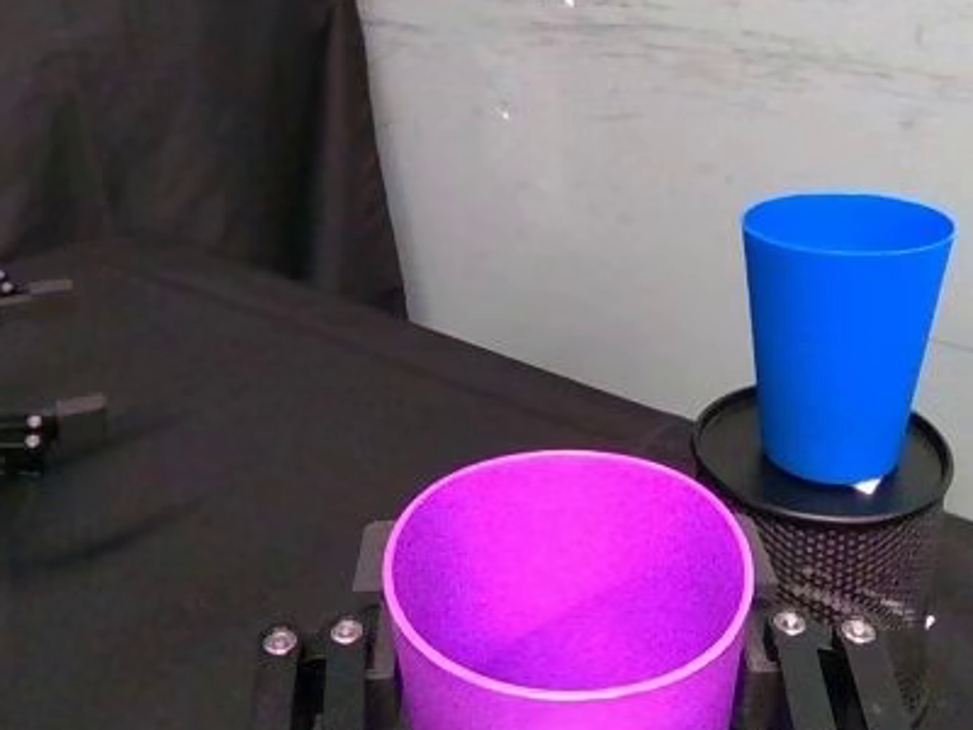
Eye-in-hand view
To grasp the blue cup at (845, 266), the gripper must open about 5.0 centimetres.
